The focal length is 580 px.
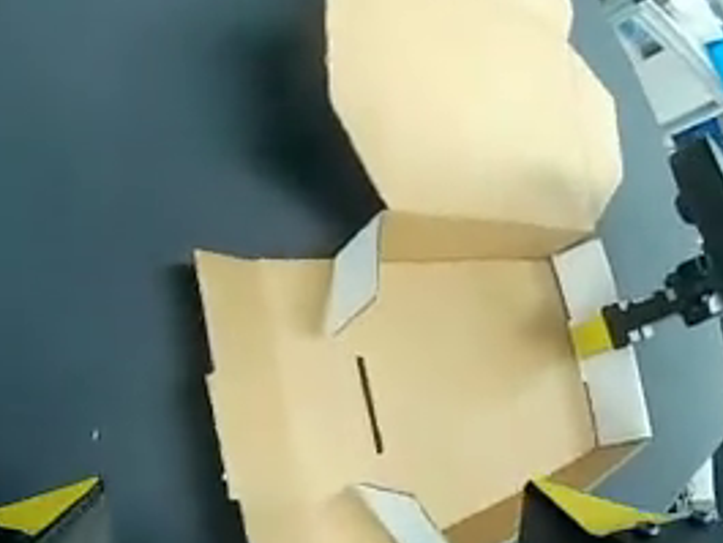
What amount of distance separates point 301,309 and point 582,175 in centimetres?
21.5

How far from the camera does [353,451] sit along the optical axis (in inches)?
9.51

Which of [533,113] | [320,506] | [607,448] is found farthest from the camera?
[607,448]

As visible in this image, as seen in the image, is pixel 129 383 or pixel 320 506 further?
pixel 320 506

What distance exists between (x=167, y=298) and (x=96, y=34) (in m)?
0.127

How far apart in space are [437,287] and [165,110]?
0.167 m

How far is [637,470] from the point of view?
0.401 m

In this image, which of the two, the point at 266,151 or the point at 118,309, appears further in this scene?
the point at 266,151

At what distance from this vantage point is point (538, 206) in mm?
324

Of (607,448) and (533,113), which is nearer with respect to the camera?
(533,113)

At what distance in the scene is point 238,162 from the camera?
0.251 metres

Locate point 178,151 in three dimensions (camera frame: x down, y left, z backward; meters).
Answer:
(-0.052, 0.077, -0.233)

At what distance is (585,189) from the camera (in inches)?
14.02

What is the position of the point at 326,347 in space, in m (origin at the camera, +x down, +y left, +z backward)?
(0.033, 0.015, -0.250)

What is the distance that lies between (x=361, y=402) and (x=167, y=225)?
11.4 cm

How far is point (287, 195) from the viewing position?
263 millimetres

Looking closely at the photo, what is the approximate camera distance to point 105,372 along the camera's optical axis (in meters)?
0.186

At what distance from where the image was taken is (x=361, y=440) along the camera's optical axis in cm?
24.7

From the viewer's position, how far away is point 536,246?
357 mm

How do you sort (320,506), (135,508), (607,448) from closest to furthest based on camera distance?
(135,508) < (320,506) < (607,448)

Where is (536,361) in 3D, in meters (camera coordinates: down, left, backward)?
(0.055, -0.110, -0.346)

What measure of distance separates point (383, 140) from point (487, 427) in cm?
16.2

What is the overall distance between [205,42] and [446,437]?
23.1cm
